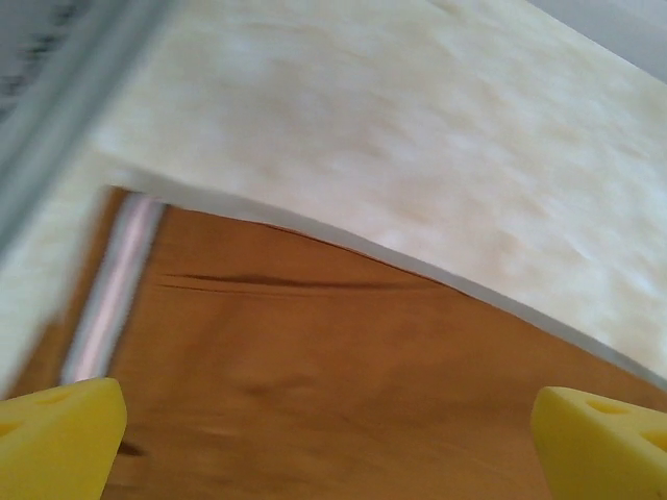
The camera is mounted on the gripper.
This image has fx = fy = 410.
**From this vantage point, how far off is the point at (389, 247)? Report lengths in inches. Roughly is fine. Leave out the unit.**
10

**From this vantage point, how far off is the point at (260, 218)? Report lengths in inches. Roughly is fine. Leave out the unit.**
9

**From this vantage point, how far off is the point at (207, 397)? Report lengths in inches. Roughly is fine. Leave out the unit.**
8

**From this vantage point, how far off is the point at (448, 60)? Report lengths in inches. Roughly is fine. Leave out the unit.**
11

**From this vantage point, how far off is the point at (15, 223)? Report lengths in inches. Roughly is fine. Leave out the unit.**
8

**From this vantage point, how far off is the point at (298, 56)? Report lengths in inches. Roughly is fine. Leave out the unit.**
10

